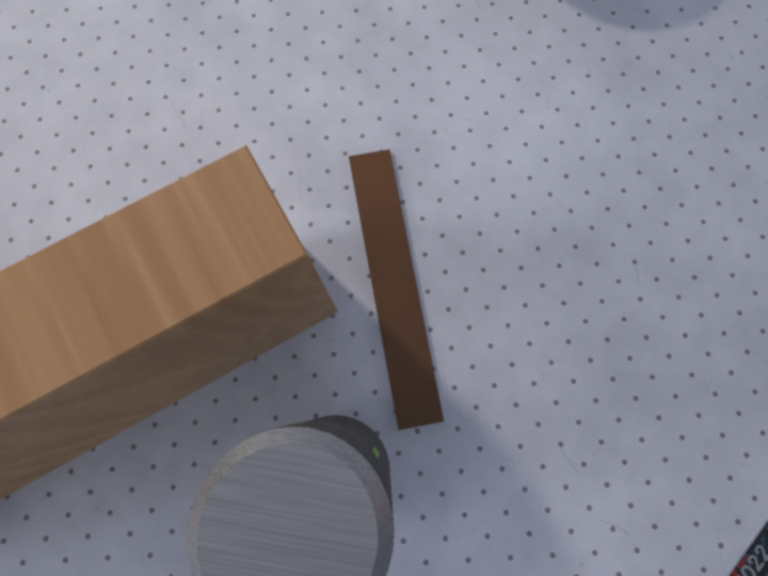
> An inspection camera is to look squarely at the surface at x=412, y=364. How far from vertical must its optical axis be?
0 degrees
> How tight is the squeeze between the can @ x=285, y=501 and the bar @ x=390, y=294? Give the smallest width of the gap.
1.0 cm
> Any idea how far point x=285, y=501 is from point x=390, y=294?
15.5 cm
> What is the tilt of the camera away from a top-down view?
12 degrees
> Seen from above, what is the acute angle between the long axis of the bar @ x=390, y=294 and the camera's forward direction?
10 degrees
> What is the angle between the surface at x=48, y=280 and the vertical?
90 degrees
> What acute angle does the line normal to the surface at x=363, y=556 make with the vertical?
0 degrees
